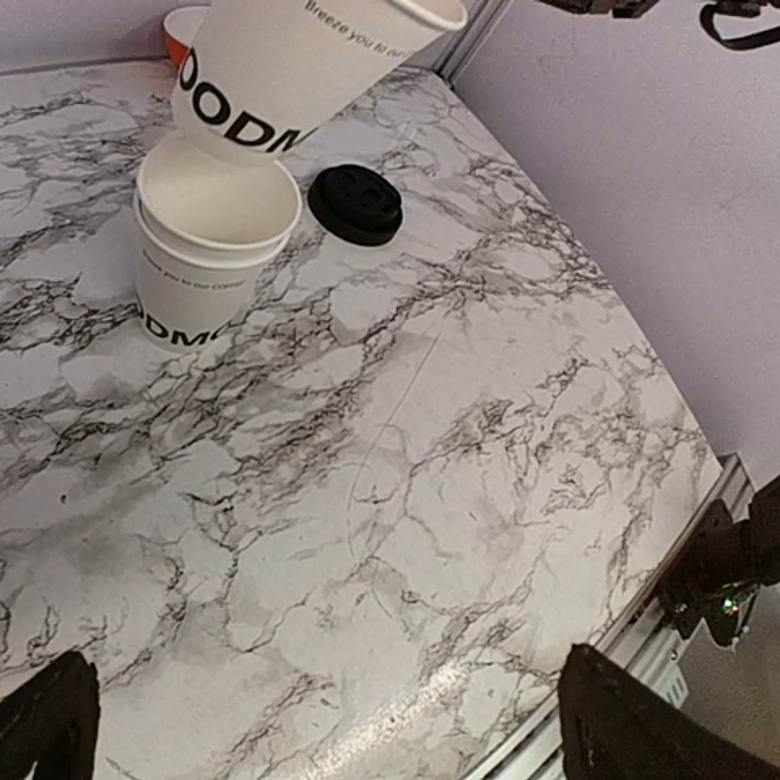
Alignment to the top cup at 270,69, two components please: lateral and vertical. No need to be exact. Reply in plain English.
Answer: You'd go 21 mm to the left and 125 mm up.
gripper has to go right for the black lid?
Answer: Yep
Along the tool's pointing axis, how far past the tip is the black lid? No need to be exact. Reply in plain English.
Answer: Around 430 mm to go.
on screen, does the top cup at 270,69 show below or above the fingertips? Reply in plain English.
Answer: In the image, the top cup at 270,69 is above the fingertips.
